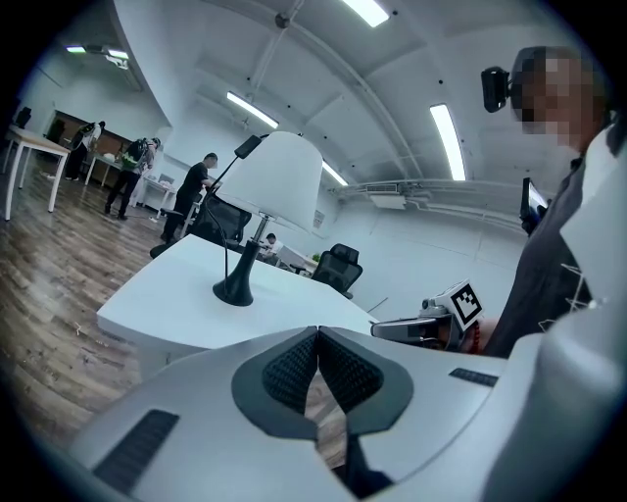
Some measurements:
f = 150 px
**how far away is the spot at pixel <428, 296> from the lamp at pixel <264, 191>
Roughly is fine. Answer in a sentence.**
Measured point to point, the lamp at pixel <264, 191> and the spot at pixel <428, 296> are 3.5 m apart.

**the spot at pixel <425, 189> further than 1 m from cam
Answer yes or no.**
Yes

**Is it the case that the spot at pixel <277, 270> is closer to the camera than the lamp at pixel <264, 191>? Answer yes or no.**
No

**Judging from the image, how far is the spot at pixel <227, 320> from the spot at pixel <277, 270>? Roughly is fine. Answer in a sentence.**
The estimated distance from the spot at pixel <277, 270> to the spot at pixel <227, 320> is 0.5 m.

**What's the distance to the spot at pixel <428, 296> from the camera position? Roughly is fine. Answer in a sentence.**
Seen from the camera, the spot at pixel <428, 296> lies at a depth of 2.6 m.

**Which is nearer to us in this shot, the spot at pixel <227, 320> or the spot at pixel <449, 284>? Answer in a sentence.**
Out of the spot at pixel <227, 320> and the spot at pixel <449, 284>, closest to the camera is the spot at pixel <227, 320>.

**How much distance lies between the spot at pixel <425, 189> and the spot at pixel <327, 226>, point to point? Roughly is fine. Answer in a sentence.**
The spot at pixel <425, 189> and the spot at pixel <327, 226> are 3.1 m apart.

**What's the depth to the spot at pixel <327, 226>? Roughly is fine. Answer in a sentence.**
The range from the camera to the spot at pixel <327, 226> is 5.0 m.

